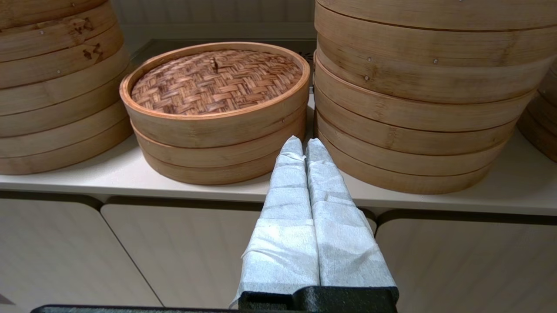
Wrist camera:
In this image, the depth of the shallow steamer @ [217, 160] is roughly 351 mm.
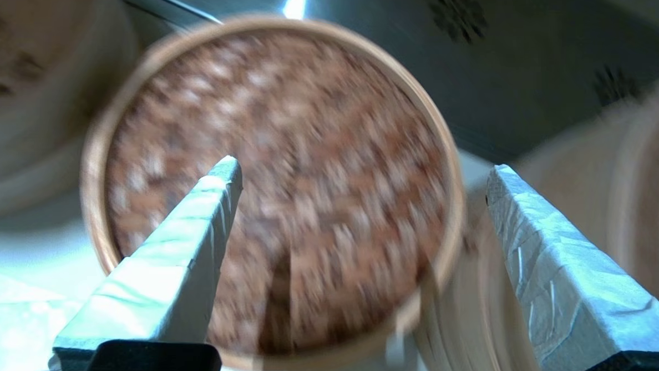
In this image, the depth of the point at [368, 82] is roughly 290 mm.
